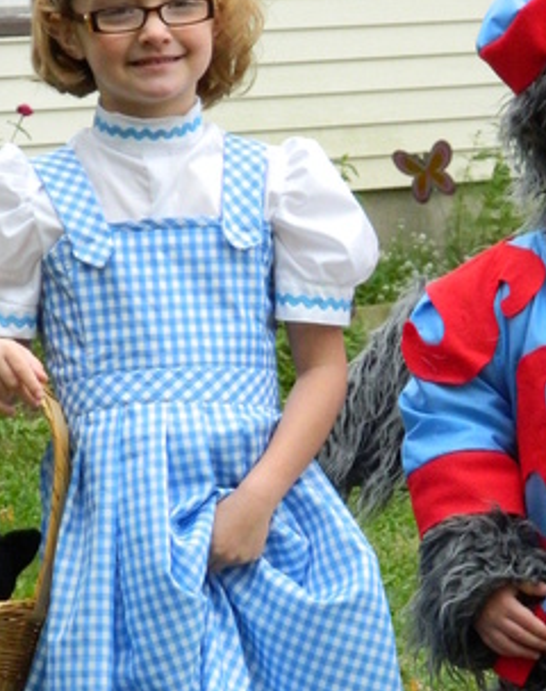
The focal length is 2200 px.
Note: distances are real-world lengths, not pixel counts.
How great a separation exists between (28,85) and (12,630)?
250 inches

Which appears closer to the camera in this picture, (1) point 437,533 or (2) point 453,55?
(1) point 437,533

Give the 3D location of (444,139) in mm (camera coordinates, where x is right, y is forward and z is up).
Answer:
(823, 10595, 984)

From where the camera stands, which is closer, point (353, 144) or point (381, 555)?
point (381, 555)

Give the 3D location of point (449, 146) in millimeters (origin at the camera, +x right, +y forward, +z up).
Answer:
(831, 10419, 936)

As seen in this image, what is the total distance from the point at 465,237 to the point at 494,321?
7238 mm

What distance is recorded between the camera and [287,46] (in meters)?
10.2

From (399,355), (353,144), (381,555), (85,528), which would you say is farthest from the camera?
(353,144)

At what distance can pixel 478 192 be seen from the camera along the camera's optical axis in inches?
427

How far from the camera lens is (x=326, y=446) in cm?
389

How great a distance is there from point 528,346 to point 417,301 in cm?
28

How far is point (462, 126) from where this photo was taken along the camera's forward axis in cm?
1076

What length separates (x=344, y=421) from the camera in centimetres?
388

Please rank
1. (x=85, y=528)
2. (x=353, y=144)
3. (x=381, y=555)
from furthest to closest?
(x=353, y=144), (x=381, y=555), (x=85, y=528)

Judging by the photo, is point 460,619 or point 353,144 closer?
point 460,619

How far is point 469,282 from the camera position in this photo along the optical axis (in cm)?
347

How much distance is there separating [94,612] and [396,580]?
3019 millimetres

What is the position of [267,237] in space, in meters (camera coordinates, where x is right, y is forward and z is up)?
(-0.01, 3.41, 0.17)

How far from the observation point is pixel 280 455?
130 inches

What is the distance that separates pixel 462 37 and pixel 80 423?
301 inches

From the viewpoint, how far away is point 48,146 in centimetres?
940

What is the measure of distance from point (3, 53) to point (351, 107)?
1830mm

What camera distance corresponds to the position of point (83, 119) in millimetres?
9443
